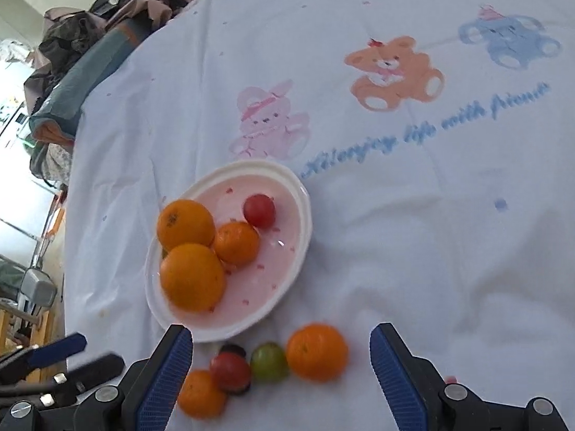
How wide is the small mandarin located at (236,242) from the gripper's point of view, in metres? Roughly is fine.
roughly 0.04 metres

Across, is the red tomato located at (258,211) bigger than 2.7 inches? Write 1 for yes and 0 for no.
0

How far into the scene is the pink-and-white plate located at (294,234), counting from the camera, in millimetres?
roughly 295 millimetres

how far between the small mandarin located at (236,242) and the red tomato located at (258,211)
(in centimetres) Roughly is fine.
roughly 4 centimetres

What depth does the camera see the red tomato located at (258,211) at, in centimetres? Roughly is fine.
roughly 31 centimetres

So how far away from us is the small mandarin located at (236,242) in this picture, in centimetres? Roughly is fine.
roughly 29 centimetres

